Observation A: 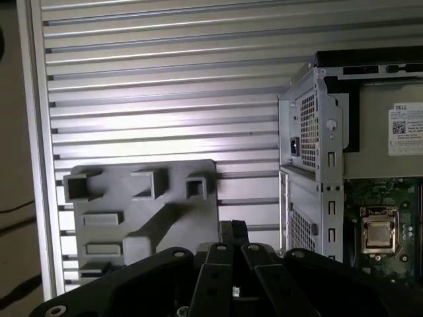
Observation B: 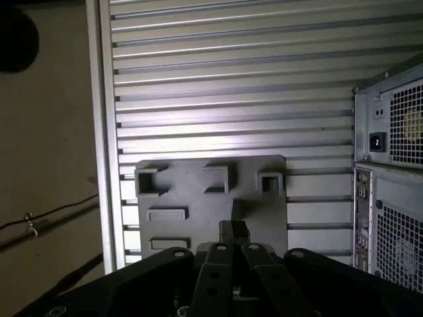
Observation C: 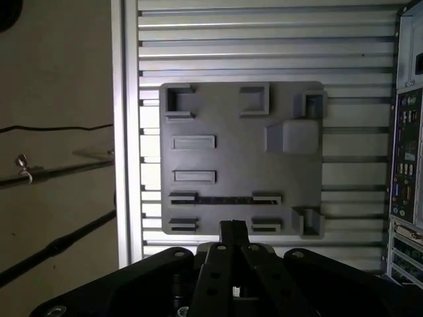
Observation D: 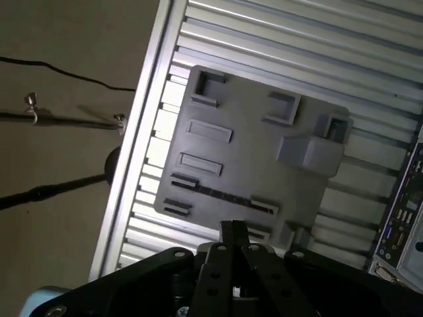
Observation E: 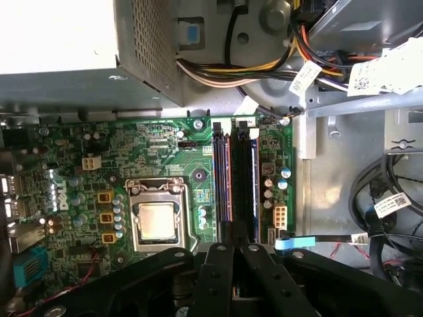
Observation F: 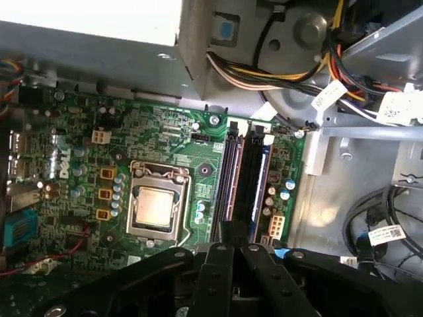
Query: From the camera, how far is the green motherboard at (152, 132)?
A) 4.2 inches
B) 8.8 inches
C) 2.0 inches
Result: B
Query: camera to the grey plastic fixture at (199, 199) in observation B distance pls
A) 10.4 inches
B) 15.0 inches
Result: B
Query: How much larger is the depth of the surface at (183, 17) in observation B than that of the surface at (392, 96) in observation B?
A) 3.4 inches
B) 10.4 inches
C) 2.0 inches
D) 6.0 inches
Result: A
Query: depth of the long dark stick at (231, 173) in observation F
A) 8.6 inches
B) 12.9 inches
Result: A
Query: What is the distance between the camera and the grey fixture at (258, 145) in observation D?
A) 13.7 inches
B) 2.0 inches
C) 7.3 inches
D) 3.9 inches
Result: A
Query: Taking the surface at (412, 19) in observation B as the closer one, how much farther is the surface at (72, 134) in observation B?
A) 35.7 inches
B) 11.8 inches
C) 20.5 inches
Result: A
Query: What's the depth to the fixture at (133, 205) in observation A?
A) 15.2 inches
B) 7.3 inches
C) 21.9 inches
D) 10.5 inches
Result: A
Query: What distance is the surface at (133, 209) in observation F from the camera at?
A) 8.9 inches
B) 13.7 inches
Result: A
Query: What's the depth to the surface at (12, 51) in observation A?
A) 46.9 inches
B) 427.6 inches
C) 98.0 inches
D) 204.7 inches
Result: A
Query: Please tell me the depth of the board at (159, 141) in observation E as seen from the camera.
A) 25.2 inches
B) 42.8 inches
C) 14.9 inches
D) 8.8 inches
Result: D
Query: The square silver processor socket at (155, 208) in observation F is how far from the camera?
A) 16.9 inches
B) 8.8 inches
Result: B
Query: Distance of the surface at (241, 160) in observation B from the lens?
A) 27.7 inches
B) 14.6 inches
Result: B
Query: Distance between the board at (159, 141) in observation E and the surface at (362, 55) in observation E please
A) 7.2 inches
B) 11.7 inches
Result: A
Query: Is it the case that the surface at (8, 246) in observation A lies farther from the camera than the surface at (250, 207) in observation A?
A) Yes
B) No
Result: A
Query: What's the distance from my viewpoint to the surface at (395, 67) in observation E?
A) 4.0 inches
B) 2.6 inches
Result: A
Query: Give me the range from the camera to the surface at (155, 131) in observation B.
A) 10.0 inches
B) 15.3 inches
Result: B
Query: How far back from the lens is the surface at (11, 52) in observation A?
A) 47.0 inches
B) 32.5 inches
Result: A
